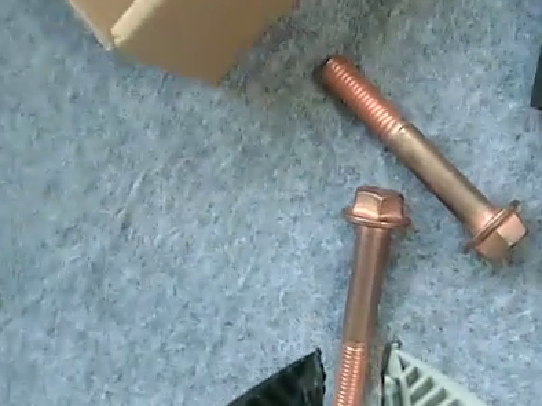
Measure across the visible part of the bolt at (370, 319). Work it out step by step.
Physical size ≈ 6.5 cm
Edges: (365, 395), (379, 188)
Apparent size = √((379 − 365)² + (395 − 188)²) = 207 px
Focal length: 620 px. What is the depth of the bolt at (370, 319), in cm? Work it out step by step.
Depth = focal length × physical size / apparent size = 620 × 6.5 / 207 = 19.5 cm
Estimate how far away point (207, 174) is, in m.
0.198
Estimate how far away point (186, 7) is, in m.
0.143
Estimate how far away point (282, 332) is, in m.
0.200
